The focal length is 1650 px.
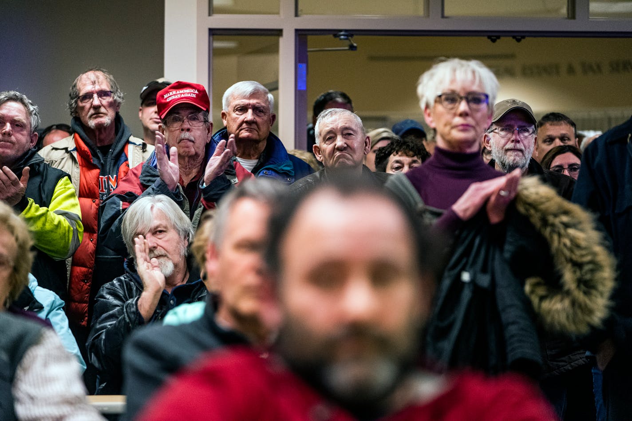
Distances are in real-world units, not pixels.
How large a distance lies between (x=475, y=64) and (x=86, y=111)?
15.6ft

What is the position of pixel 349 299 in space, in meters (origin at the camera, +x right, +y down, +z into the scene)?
(0.04, 0.11, 1.94)

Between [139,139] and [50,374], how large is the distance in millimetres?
5059

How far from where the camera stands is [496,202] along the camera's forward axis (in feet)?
13.8

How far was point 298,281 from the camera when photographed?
2.00 meters

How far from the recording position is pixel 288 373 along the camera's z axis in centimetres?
211

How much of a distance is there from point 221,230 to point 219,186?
396 cm

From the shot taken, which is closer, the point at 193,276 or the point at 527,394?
the point at 527,394

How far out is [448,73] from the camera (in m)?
4.28

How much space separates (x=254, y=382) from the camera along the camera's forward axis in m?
2.12

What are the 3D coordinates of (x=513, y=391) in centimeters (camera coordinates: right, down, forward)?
(27, 25, 227)

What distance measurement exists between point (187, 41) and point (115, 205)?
160 inches

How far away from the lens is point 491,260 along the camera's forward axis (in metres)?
4.26

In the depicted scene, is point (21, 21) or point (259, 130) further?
point (21, 21)

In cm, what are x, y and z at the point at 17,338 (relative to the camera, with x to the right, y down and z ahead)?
(-72, 31, 396)

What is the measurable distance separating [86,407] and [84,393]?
5 centimetres

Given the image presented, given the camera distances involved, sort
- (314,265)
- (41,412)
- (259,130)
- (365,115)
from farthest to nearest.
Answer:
(365,115) > (259,130) > (41,412) > (314,265)

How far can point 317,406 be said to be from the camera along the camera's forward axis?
204 centimetres

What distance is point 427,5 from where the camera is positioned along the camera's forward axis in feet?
38.7

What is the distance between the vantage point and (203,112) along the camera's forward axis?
8.25m

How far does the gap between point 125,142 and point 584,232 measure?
4965mm

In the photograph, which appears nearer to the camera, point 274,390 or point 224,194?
point 274,390

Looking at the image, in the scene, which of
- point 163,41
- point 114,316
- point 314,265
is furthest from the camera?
point 163,41
